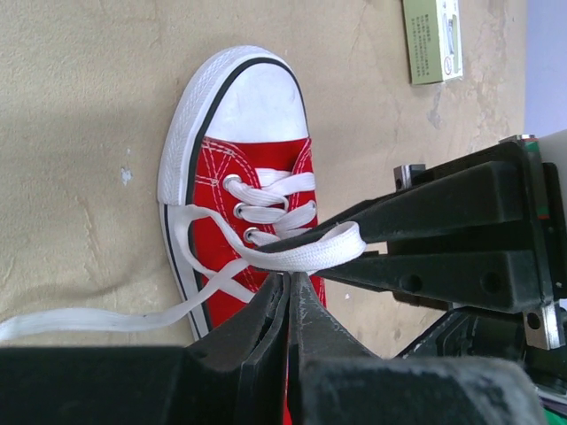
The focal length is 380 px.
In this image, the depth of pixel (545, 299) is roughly 12.4 cm.
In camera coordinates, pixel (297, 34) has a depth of 26.9 cm.
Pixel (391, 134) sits 36.0 cm from the camera.
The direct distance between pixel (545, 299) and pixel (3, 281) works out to 21.3 cm.
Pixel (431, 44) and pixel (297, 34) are 15.2 cm apart.
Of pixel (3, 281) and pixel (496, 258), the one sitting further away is pixel (3, 281).
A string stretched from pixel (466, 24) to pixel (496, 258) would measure 44.1 cm.
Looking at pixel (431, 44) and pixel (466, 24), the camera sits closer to pixel (431, 44).
